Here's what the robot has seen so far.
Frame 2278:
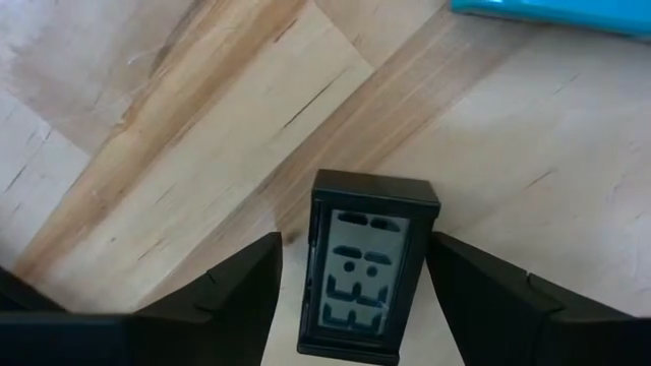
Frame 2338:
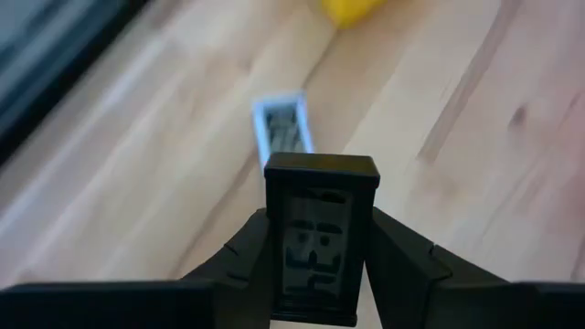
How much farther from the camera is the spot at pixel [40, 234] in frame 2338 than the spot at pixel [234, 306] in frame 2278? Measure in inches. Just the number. 4.8
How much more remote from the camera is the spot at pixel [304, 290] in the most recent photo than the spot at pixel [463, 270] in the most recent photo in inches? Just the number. 1.4
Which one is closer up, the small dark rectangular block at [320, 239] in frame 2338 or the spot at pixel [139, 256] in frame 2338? small dark rectangular block at [320, 239] in frame 2338
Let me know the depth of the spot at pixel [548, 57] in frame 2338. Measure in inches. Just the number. 8.3
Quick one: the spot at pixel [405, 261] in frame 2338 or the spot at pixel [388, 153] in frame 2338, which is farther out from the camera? spot at pixel [388, 153] in frame 2338
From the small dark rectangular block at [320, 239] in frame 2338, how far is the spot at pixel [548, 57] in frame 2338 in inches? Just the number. 9.3
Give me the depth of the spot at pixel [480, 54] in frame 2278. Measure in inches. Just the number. 3.2
